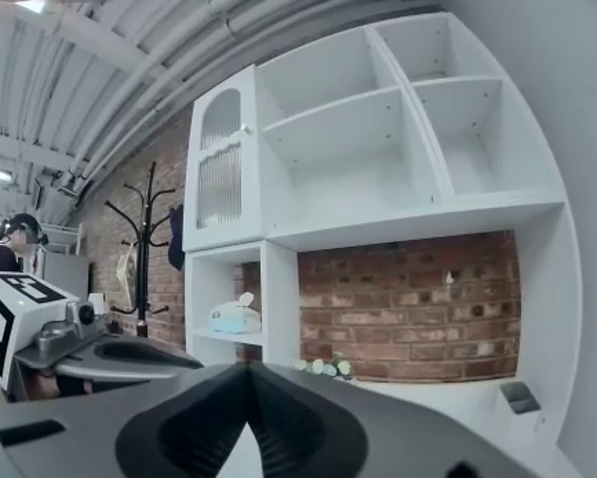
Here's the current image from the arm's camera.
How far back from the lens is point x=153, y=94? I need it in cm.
113.8 centimeters.
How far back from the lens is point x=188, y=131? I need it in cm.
126.7 centimeters.
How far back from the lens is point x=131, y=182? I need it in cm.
149.4 centimeters.
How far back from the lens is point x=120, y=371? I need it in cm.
8.5 centimeters.
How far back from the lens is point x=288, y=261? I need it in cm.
63.8 centimeters.
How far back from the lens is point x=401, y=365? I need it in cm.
60.2 centimeters.
